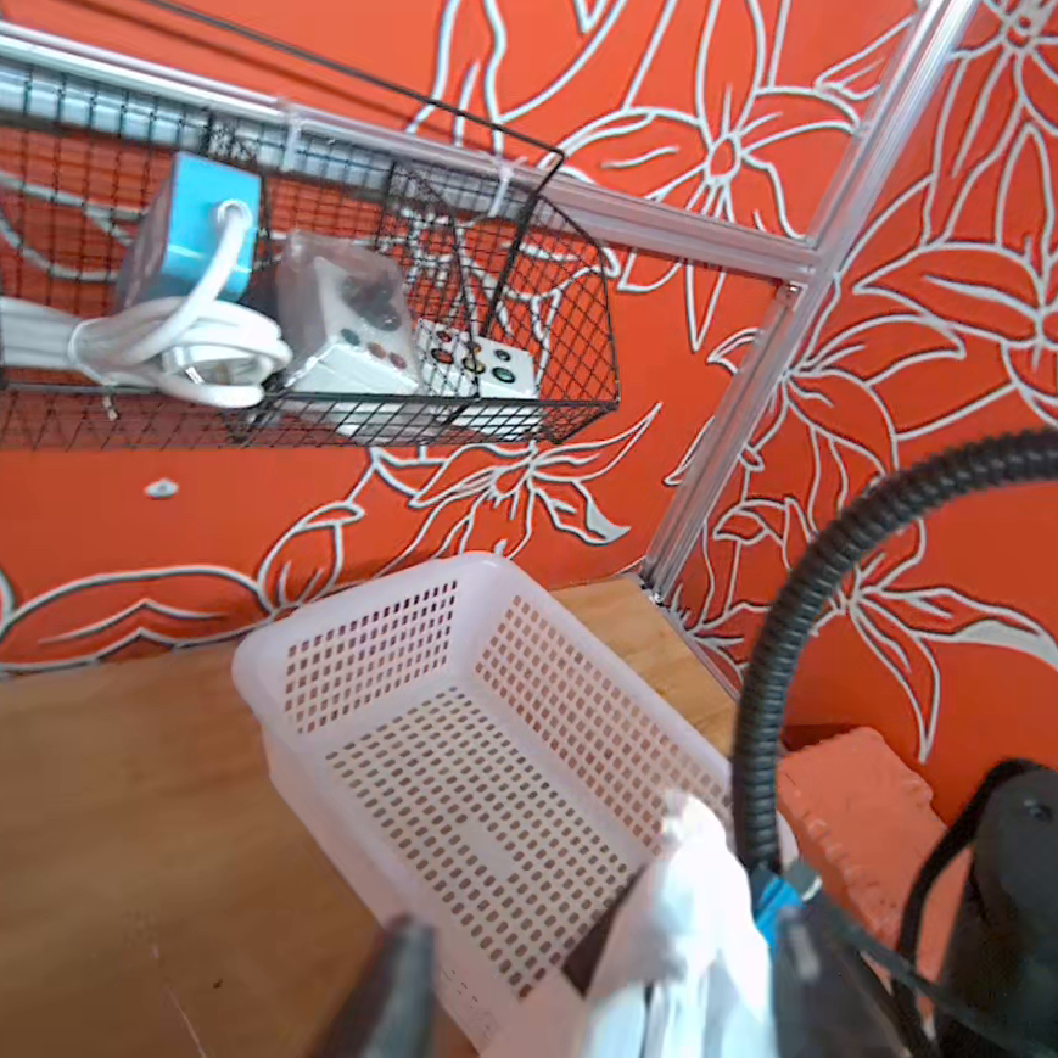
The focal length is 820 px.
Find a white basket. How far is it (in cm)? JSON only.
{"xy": [479, 756], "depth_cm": 66.7}
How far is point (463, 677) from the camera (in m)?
0.721
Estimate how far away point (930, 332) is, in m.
0.781
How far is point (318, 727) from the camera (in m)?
0.611
